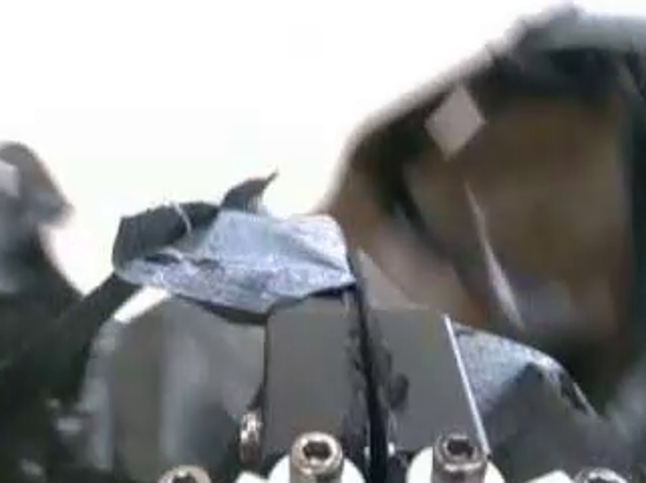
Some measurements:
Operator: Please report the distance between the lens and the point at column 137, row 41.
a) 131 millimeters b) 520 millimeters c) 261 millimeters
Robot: b)
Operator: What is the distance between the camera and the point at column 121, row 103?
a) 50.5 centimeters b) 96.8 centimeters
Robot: a)
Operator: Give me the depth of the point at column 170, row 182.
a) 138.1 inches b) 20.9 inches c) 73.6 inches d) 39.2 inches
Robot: b)
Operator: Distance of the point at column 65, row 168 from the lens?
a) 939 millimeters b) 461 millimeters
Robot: b)
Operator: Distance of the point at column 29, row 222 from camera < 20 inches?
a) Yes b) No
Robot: a)
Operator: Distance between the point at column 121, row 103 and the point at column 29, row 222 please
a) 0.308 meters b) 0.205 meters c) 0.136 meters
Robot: c)
